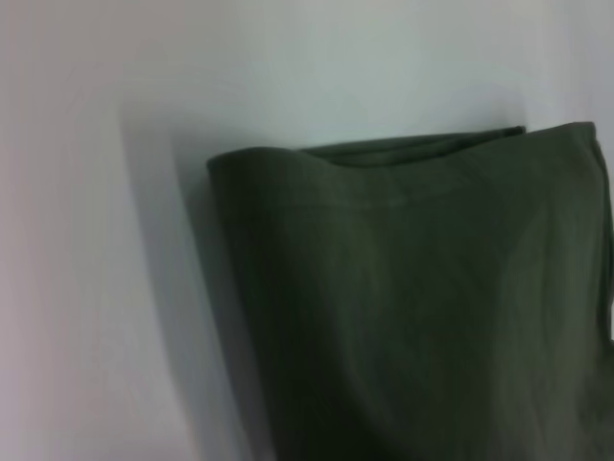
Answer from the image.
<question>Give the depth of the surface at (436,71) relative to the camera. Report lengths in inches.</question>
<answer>Somewhere near 11.8 in.</answer>
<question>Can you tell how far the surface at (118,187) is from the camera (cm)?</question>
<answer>Looks like 16.1 cm.</answer>
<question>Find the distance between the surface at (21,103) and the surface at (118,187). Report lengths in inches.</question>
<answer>It's about 1.2 in.</answer>
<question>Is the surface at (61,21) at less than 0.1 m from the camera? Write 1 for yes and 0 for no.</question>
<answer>0</answer>
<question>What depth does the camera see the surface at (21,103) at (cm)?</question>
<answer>Approximately 14.5 cm.</answer>
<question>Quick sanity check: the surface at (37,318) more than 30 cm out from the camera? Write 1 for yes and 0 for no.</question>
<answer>0</answer>
